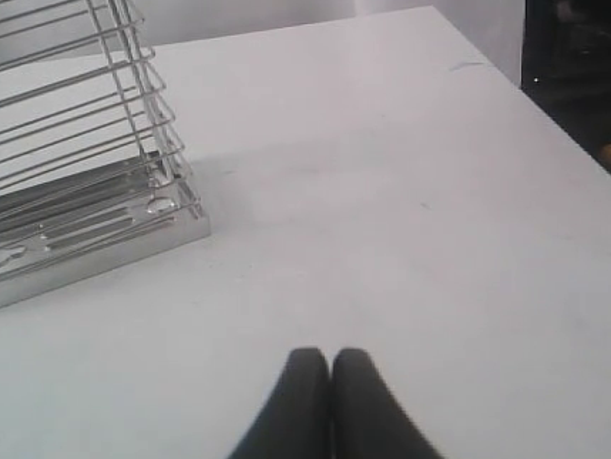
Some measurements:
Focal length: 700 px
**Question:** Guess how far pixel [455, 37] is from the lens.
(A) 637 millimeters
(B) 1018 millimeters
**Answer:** A

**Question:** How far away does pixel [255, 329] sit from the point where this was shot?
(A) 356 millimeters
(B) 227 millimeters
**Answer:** A

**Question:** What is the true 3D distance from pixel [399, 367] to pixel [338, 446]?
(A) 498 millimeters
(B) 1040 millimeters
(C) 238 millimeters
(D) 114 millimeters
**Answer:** C

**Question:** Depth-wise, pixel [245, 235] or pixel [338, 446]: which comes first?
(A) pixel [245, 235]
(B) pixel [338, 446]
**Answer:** B

